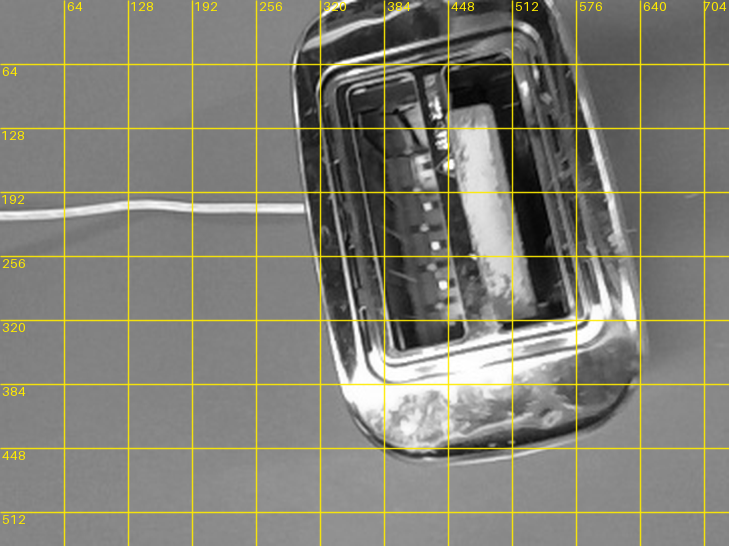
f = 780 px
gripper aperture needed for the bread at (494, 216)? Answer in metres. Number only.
0.025
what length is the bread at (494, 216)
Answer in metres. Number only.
0.109
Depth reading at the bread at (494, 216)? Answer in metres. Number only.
0.379
